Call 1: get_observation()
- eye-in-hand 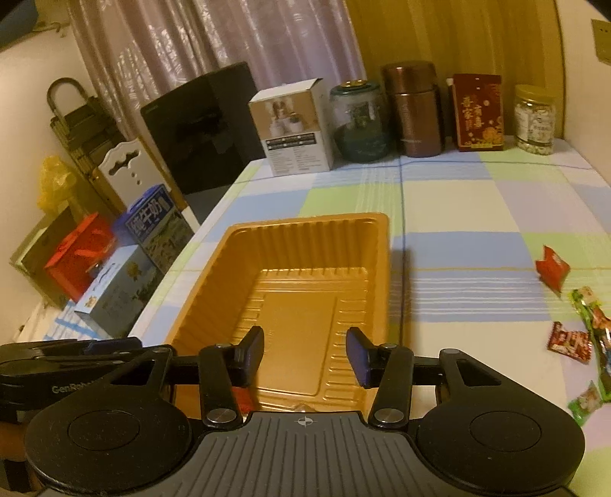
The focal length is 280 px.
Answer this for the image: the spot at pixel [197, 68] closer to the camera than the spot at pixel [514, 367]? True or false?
false

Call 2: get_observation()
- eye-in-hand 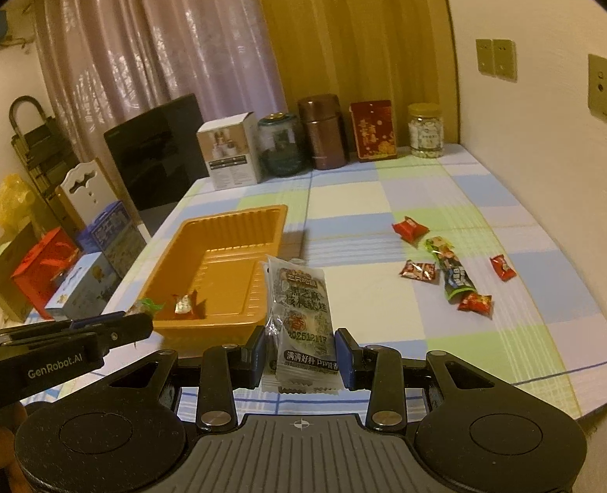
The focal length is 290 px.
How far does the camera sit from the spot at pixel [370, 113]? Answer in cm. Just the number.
67.7

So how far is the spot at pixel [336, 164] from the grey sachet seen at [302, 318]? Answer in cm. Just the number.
68.2

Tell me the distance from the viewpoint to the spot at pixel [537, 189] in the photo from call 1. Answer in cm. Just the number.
35.6

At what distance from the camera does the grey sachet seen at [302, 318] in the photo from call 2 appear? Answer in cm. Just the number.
13.7

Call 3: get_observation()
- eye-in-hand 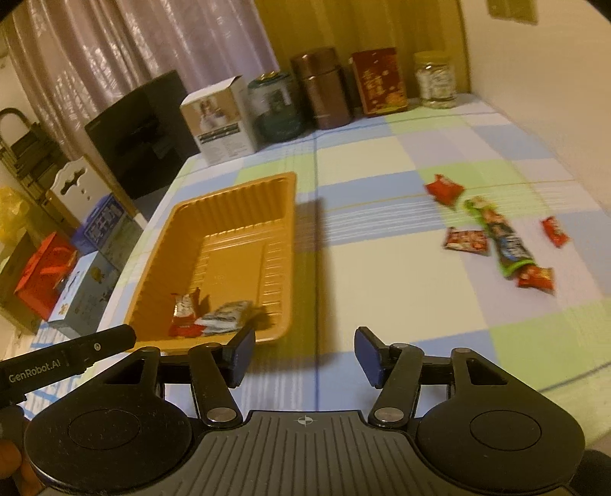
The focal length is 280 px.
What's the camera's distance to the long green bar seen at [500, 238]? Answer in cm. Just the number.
27.2

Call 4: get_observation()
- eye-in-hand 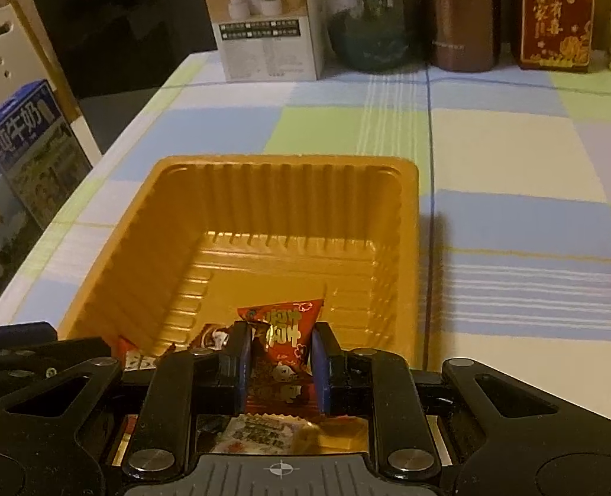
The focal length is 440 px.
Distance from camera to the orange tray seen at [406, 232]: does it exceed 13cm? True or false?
true

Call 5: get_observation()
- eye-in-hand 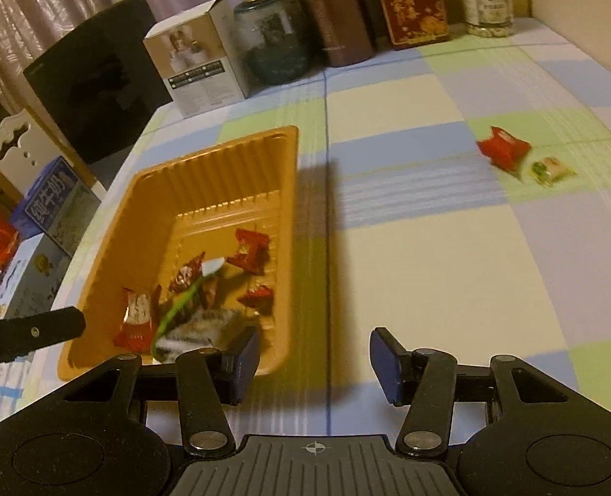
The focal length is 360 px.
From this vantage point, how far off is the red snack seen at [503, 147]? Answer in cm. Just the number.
30.5

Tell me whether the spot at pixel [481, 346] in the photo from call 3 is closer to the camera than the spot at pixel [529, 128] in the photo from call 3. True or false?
true

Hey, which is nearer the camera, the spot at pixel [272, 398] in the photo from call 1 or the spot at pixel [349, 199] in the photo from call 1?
spot at pixel [272, 398] in the photo from call 1

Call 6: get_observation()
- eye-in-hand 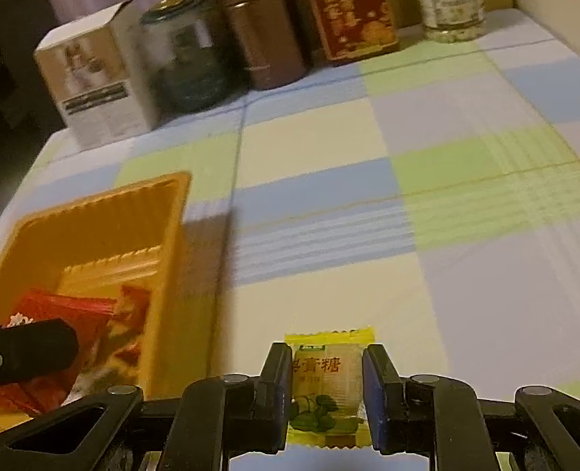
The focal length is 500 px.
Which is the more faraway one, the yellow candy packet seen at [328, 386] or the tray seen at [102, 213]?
tray

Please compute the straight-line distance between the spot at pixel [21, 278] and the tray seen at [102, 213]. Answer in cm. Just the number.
11.1

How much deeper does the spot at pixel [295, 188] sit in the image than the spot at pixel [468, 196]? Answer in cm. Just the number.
8.8

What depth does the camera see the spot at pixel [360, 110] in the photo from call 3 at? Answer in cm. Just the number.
65.0

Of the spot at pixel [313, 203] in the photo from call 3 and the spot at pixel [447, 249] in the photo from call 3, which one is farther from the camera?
spot at pixel [313, 203] in the photo from call 3

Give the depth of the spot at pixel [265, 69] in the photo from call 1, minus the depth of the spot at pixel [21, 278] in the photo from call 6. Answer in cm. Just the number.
77.6

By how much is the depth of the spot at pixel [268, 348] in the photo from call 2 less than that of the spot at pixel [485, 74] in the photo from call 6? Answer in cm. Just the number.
46.9

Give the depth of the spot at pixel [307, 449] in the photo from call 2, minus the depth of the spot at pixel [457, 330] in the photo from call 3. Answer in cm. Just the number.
-19.8

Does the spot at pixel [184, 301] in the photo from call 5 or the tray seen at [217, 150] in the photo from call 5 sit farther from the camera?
tray seen at [217, 150] in the photo from call 5

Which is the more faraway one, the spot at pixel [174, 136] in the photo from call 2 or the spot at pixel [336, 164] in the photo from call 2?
spot at pixel [174, 136] in the photo from call 2

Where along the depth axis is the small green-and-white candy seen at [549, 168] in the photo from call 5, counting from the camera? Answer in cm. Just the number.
28.8

